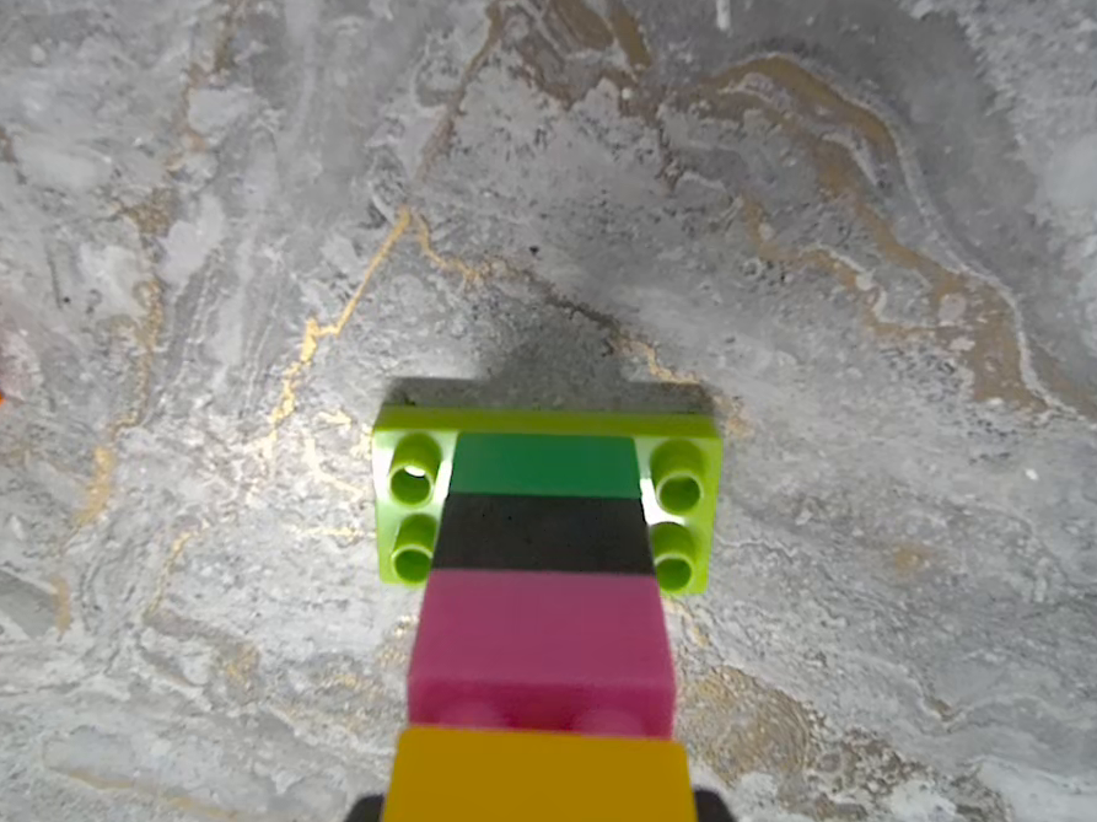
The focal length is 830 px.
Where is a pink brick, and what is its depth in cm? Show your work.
Pixel: (544, 653)
Edges: (415, 643), (671, 657)
Size in pixels = √((671 − 415)² + (657 − 643)²) = 256 px
True size ≈ 3.2 cm
Depth = focal length × true size / size in pixels = 830 × 3.2 / 256 = 10.4 cm
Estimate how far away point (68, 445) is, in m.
0.162
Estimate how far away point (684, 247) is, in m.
0.146
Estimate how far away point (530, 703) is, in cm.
9.9
